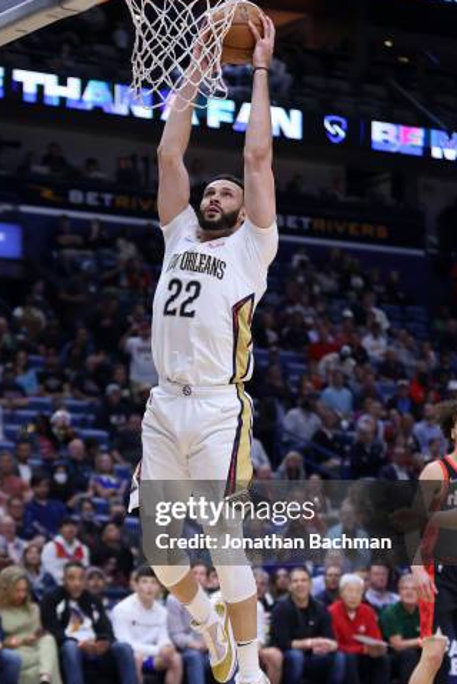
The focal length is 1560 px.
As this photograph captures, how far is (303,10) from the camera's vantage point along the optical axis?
1110 inches

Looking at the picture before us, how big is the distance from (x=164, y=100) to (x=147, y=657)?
700 cm

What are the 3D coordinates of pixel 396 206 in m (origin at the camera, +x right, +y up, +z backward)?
(2.96, 2.39, -27.69)

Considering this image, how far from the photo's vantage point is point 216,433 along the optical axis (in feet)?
22.6

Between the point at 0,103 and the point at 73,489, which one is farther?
the point at 0,103

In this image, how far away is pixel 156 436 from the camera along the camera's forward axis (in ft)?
23.0

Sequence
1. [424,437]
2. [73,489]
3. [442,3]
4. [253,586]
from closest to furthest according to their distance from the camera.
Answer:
[253,586] < [73,489] < [424,437] < [442,3]

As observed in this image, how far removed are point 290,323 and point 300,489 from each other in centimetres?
538

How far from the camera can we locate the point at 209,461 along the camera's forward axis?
6.89 meters

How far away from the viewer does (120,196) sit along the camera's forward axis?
24520mm

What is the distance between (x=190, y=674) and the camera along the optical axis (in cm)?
1296

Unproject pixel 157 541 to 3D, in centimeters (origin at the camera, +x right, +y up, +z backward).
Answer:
(-32, -91, -708)

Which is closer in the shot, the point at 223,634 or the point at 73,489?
the point at 223,634

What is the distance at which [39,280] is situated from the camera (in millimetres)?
21988

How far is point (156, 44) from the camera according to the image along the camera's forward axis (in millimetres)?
7612

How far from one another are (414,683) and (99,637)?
13.5ft

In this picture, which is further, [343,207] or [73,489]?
[343,207]

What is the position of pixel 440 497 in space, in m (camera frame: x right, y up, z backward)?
(1.23, -0.90, -9.06)

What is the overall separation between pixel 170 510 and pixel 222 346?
2.60ft

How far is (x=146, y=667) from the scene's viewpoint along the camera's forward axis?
13027 mm

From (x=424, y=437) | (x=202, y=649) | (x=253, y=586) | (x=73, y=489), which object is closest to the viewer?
(x=253, y=586)

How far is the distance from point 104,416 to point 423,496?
9963mm

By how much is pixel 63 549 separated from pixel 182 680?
174cm
